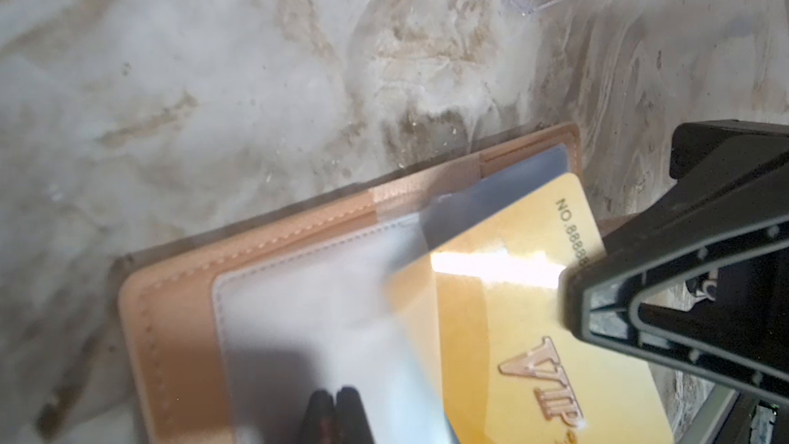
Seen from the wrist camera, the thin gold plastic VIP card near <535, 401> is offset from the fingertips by 5 cm right.
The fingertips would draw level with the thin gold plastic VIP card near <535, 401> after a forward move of 2 cm.
